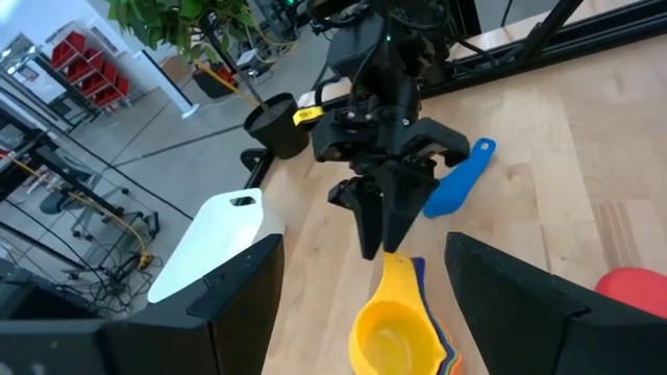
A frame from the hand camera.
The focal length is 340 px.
The nearer to the camera, of the spot at <158, 110> and the spot at <194, 299>, is the spot at <194, 299>.
The spot at <19, 172> and the spot at <238, 169> sit about 4.8ft from each other.
Seen from the camera, the spot at <19, 172> lies at a depth of 7.6ft.
